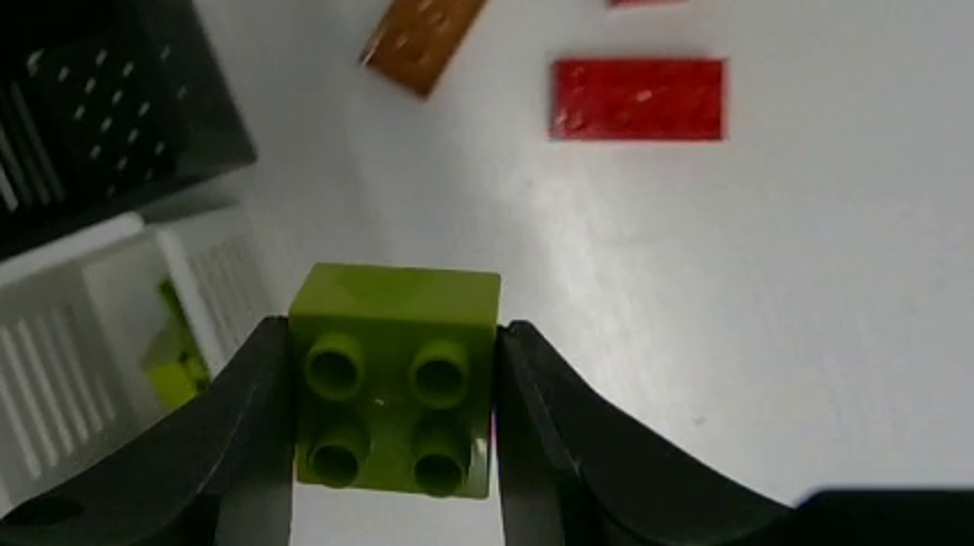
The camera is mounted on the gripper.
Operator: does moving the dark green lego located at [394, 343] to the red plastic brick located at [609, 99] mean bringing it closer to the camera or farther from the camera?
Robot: Farther
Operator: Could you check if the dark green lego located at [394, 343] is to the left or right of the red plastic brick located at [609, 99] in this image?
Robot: Left
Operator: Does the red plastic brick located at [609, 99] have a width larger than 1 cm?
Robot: Yes
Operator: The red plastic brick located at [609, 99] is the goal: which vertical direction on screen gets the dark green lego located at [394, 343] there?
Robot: Up
